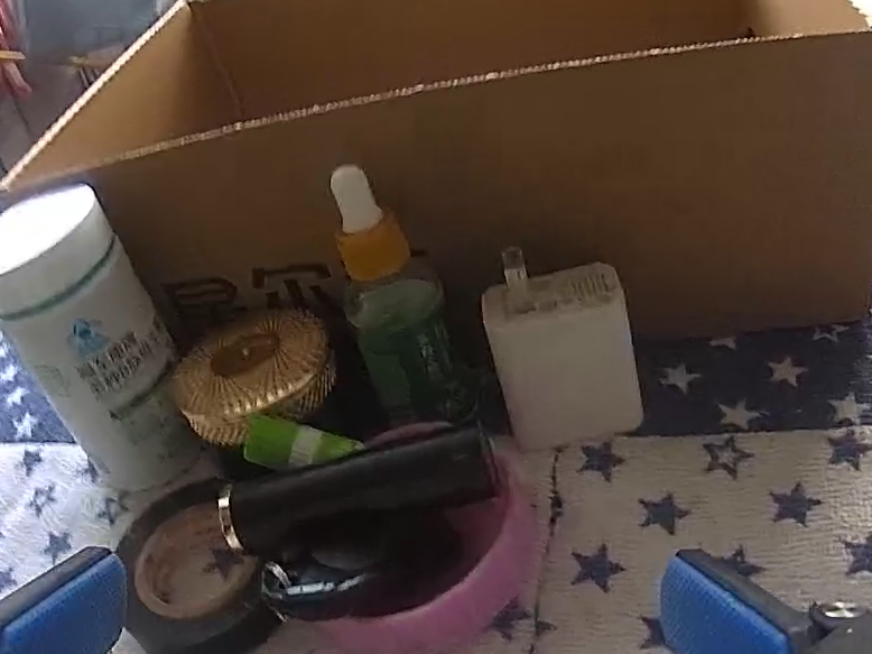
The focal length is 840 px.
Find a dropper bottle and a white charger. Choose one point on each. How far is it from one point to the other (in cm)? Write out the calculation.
Dropper bottle: at (397, 314), depth ≈ 27.6 cm
White charger: at (564, 353), depth ≈ 26.3 cm
Difference in the image plane ≈ 5.4 cm
Depth difference = 27.6 - 26.3 = 1.3 cm
Straight-line distance = √(difference in the image plane² + depth difference²) = √(5.4² + 1.3²) = 5.6 cm
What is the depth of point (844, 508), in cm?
22.7
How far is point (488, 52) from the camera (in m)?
0.457
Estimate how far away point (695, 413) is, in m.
0.280
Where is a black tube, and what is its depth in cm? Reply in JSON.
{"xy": [358, 487], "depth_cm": 24.1}
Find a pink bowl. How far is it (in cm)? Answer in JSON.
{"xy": [470, 593], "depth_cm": 22.6}
